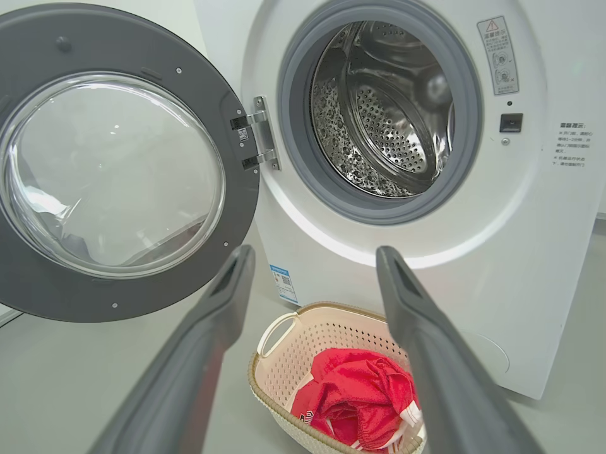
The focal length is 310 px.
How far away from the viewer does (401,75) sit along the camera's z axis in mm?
678

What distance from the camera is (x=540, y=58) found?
28.0 centimetres

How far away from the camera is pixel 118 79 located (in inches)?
14.85

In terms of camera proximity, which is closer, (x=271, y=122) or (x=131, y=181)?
(x=131, y=181)

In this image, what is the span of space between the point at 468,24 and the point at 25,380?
1.092 metres

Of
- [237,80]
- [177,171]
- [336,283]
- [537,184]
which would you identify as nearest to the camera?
[537,184]

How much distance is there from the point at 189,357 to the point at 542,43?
0.371 m

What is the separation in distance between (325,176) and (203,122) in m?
0.224

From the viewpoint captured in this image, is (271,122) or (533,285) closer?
(533,285)

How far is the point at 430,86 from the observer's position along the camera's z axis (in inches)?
25.54

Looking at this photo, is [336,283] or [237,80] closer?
[237,80]

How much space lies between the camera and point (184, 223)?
1.525 ft

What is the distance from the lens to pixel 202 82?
1.484 feet

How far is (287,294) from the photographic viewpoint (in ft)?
2.449

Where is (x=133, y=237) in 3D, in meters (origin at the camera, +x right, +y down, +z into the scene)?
(-0.224, 0.014, 0.406)

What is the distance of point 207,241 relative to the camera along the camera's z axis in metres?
0.515

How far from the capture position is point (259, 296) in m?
0.831

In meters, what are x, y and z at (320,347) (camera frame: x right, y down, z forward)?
(0.035, 0.236, 0.607)

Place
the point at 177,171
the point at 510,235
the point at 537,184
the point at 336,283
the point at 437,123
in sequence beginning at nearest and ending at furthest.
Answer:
the point at 537,184 → the point at 510,235 → the point at 177,171 → the point at 336,283 → the point at 437,123

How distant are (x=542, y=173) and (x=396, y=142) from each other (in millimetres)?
468

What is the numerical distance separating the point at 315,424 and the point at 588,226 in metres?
0.416

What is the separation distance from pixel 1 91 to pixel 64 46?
8.6 cm

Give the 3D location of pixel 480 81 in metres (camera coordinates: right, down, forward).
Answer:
(0.190, -0.157, 0.329)
